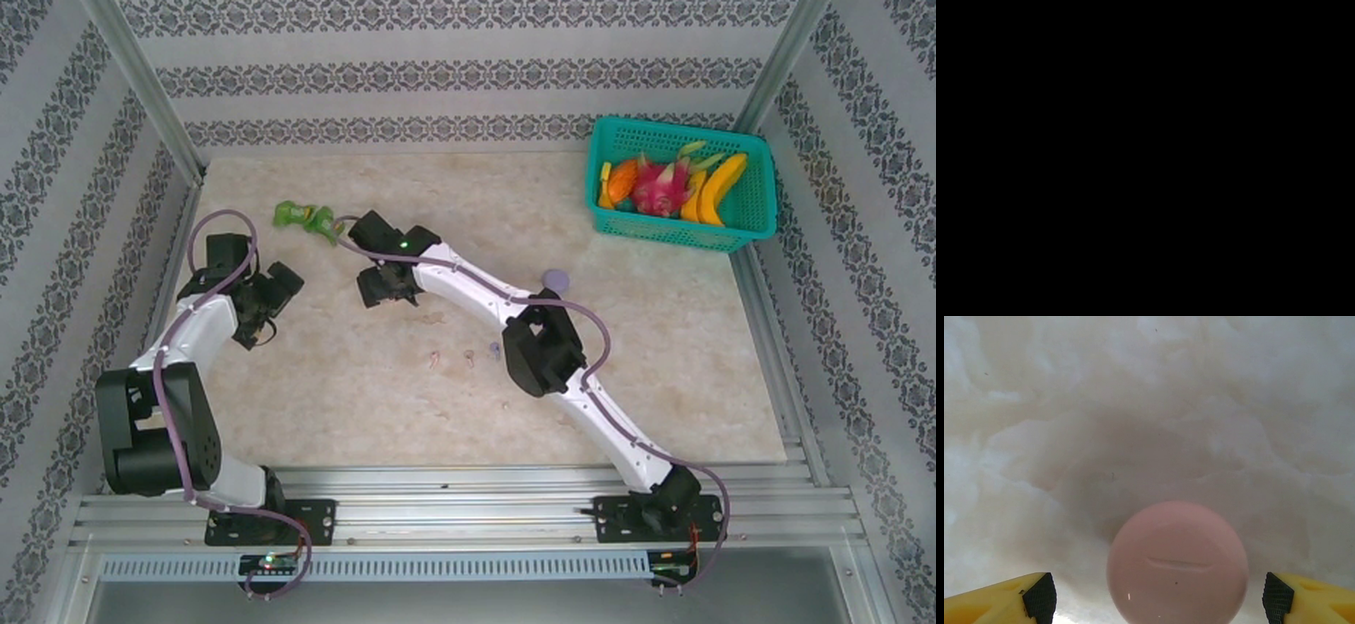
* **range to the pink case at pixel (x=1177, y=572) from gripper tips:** 0.8 centimetres
